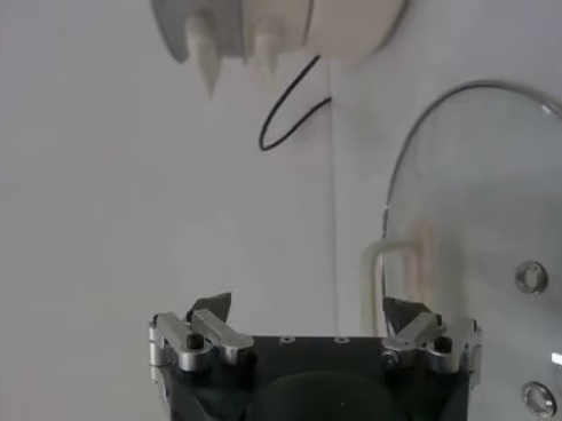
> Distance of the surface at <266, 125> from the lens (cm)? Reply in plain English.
In this image, the depth of the surface at <266, 125> is roughly 61.5cm.
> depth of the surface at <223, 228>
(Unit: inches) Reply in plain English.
Measured from the camera, the surface at <223, 228> is 25.1in away.
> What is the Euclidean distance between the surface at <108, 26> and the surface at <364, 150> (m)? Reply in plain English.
In the real scene, the surface at <108, 26> and the surface at <364, 150> are separated by 0.481m, point to point.
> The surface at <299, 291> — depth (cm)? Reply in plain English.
The surface at <299, 291> has a depth from the camera of 64.5cm.
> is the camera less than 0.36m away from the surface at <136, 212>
no
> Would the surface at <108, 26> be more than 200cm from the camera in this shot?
no
